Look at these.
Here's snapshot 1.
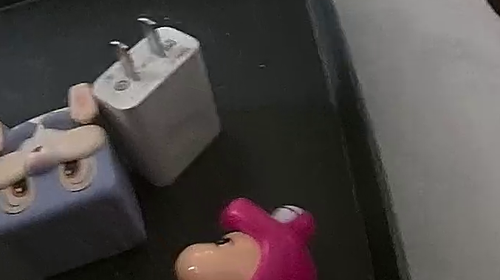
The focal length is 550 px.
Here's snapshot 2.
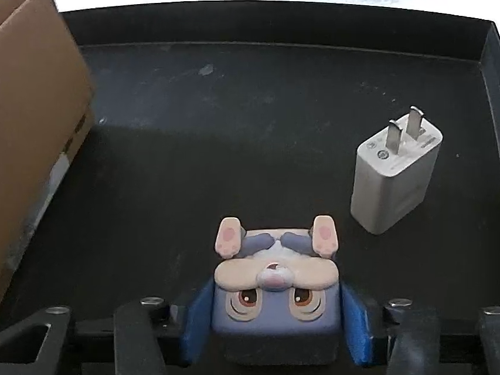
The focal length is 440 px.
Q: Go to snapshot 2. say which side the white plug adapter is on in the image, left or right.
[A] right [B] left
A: A
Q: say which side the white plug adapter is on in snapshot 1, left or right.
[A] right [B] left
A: B
